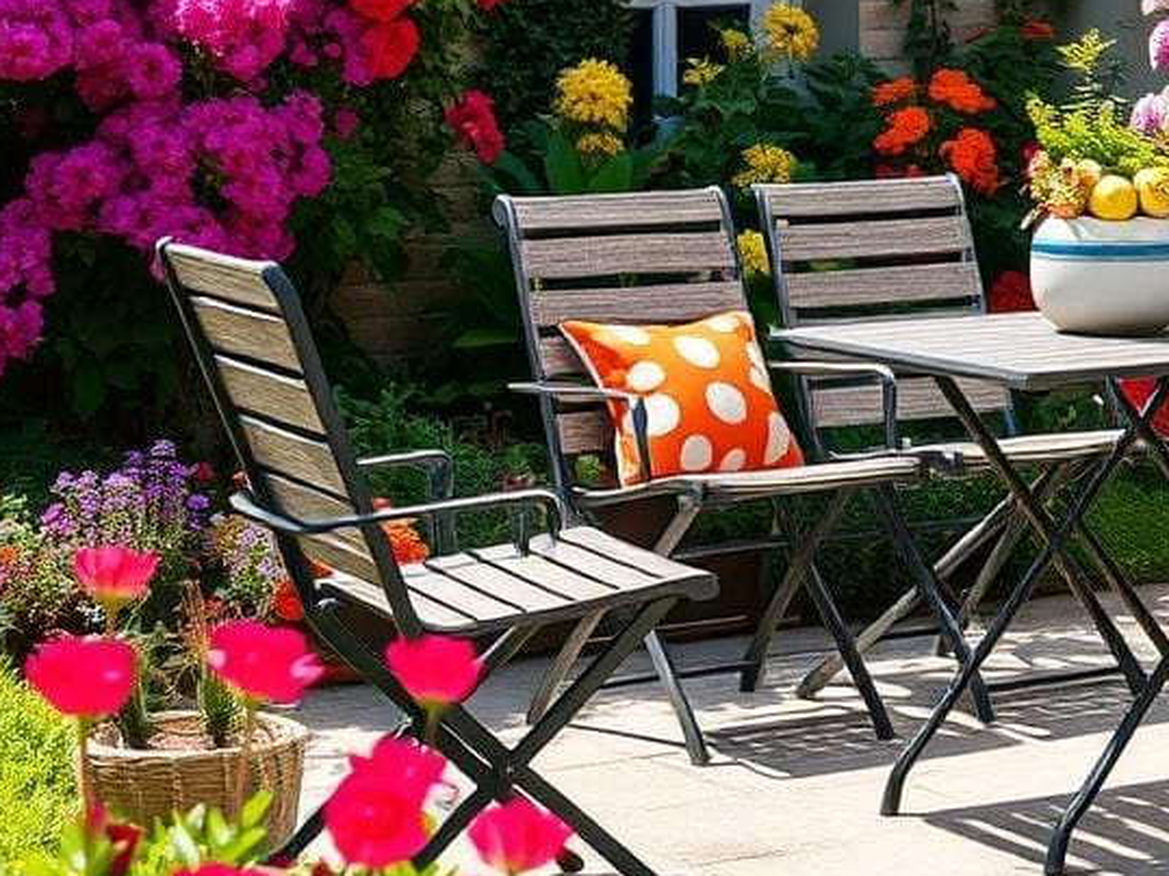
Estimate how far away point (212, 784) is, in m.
4.867
